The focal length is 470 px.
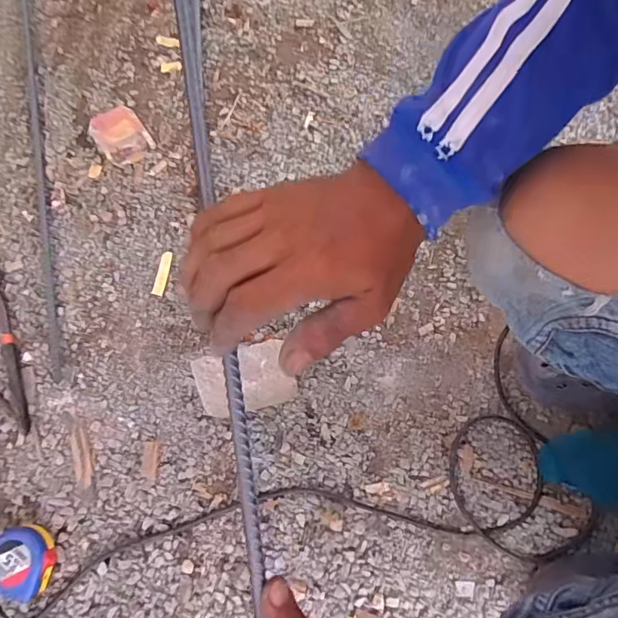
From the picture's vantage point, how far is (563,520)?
546mm

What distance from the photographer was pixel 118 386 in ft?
1.945

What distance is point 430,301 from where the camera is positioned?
2.016 feet

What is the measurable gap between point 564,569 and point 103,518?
1.750 ft

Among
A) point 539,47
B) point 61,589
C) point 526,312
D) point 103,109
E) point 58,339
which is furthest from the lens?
point 103,109

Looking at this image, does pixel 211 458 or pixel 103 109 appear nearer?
pixel 211 458

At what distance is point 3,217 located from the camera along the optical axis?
63.7 cm

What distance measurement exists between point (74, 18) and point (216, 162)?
1.078 ft

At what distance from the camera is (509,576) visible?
535mm

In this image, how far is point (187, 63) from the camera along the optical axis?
1.012 feet

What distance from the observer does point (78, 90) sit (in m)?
0.687

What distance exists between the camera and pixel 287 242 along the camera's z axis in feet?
0.801

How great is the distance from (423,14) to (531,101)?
56.5cm

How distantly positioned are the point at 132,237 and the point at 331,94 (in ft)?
1.144

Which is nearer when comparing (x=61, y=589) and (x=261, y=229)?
(x=261, y=229)

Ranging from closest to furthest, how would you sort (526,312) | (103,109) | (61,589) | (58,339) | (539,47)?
(539,47), (526,312), (61,589), (58,339), (103,109)

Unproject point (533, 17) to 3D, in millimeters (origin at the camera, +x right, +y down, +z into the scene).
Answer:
(116, -151, 243)

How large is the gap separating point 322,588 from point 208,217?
461 millimetres

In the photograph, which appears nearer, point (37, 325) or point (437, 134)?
point (437, 134)

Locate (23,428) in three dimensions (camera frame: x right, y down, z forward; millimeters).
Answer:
(-348, 146, 572)

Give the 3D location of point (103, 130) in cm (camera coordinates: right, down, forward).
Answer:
(-29.0, -25.3, 66.5)

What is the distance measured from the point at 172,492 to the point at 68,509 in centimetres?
12.2

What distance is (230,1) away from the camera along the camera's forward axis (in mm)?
713
